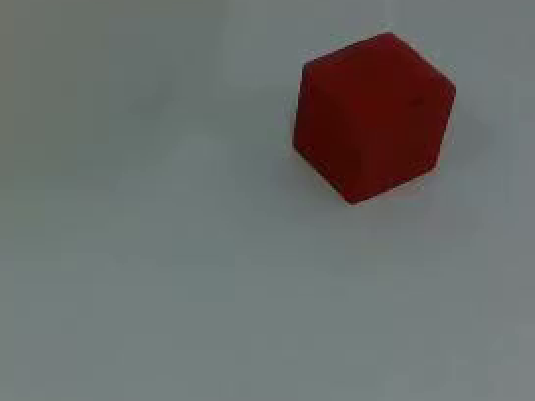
To push the red block at pixel [376, 115] aside, should the gripper travel along the left or right part of the frame? Right
I want a half-size crop that excludes the red block at pixel [376, 115]. Which half do I discard, left or right? Right
